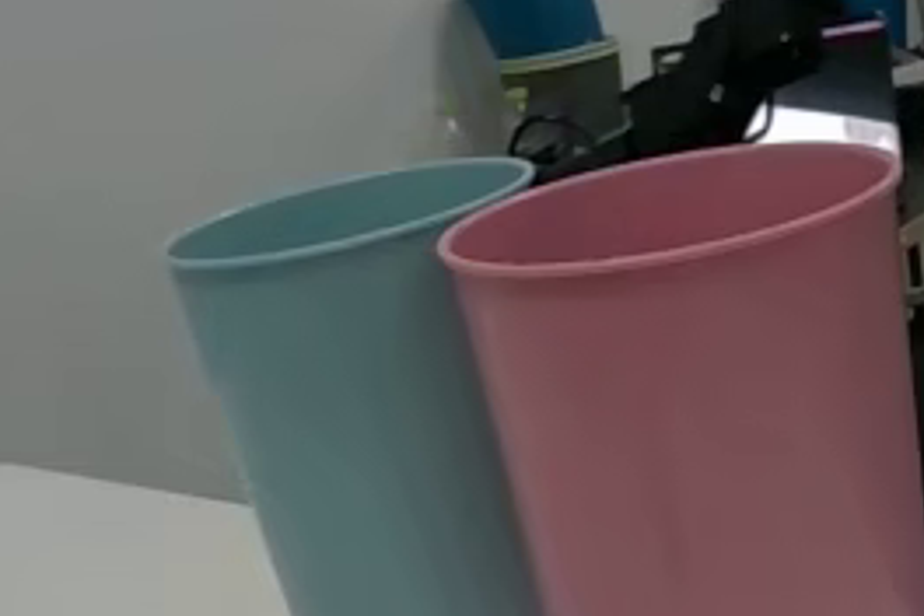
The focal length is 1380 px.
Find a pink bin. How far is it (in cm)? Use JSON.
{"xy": [712, 456], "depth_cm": 44.2}
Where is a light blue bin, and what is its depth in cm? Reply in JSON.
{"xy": [351, 393], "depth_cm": 54.7}
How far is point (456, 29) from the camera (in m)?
2.142
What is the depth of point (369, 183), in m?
0.661
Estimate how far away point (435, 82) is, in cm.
212.2
